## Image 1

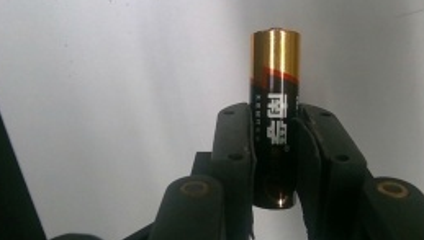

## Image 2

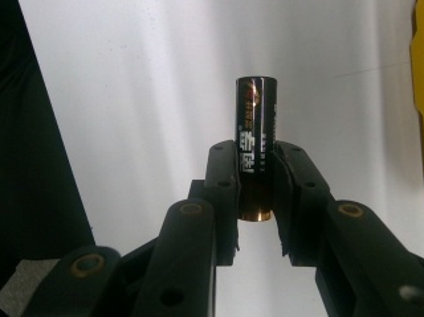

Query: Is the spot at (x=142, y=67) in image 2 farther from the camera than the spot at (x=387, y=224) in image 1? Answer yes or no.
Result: Yes.
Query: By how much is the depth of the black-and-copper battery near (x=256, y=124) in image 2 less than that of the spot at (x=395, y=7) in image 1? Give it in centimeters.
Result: 8.2 cm.
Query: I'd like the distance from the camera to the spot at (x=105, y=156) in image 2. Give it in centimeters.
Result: 22.4 cm.
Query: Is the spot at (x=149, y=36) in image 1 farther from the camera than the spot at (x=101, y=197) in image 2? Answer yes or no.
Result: No.
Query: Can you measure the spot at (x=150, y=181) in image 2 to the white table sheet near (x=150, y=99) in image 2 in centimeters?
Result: 6.3 cm.
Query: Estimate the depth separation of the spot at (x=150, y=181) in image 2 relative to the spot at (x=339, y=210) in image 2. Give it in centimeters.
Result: 15.8 cm.
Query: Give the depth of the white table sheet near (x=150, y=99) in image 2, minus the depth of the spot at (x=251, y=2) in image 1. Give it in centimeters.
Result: 3.6 cm.
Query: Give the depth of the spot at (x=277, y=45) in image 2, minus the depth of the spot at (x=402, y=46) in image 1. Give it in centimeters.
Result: 2.9 cm.
